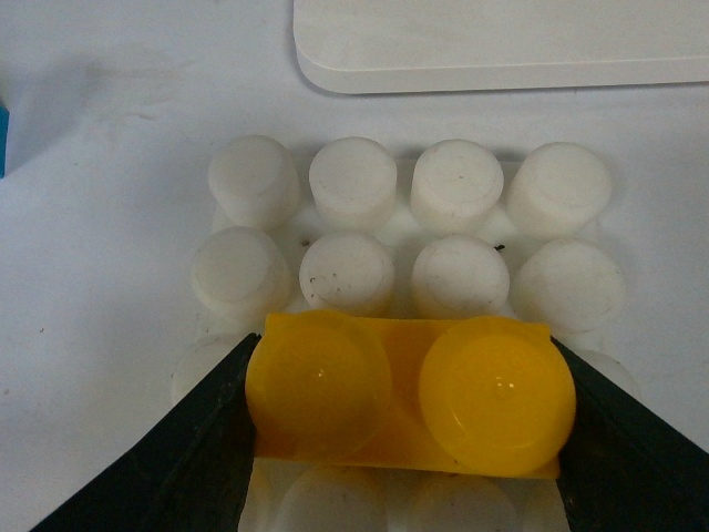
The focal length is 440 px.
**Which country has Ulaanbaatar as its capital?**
Mongolia

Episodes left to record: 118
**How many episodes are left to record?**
There are 118 episodes left to record.

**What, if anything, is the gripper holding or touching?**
The gripper is holding a yellow-orange toy brick with two round studs on top.

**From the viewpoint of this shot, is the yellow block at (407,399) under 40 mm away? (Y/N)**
N

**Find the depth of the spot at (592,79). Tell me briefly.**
Roughly 156 mm.

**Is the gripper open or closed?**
The gripper is closed around something between its two black fingers.

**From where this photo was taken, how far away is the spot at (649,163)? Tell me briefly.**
Somewhere near 147 mm.

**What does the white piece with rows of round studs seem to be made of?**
It seems to be made of plastic.

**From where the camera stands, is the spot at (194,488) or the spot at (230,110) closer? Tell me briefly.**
the spot at (194,488)

